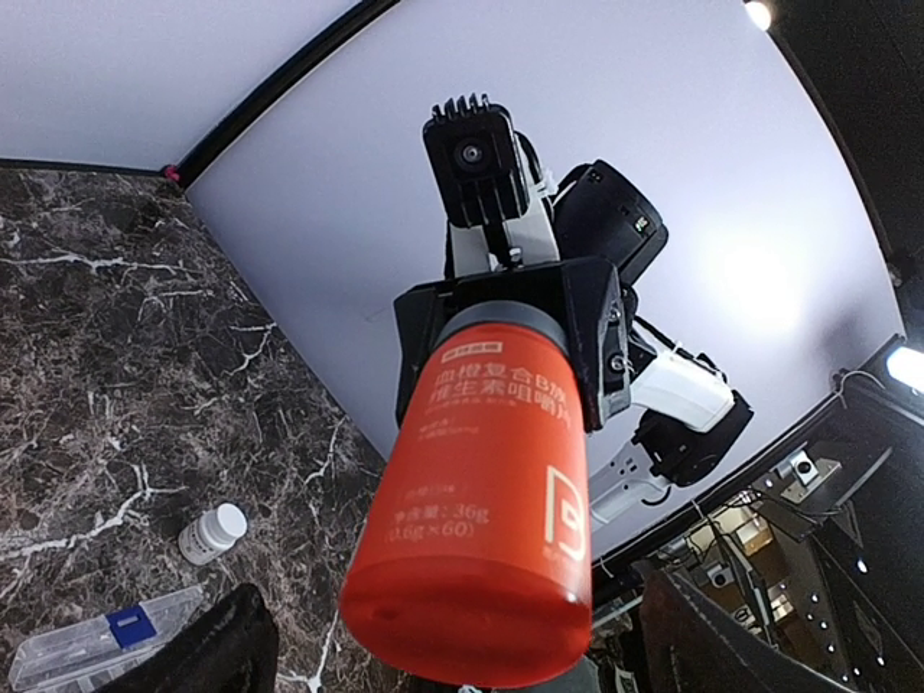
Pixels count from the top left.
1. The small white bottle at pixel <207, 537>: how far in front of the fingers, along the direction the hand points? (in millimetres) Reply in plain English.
Along the gripper's pointing direction, the small white bottle at pixel <207, 537> lies ahead of the fingertips by 177 millimetres.
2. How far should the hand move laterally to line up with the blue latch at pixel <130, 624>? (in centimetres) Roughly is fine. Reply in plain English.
Lining my fingers up with the blue latch at pixel <130, 624> takes a sideways move of 17 centimetres to the left.
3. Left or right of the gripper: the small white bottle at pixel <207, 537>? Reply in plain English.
The side of the gripper that the small white bottle at pixel <207, 537> is on is the left.
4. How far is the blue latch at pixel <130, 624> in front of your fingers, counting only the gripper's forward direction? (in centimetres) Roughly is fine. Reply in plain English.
For the fingertips to be even with the blue latch at pixel <130, 624>, the arm must advance 6 centimetres.
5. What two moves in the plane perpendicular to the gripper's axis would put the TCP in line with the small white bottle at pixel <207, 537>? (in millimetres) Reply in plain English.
In the end effector's frame, pointing the fingers straight at the small white bottle at pixel <207, 537> calls for a shift of 187 millimetres to the left and 176 millimetres down.
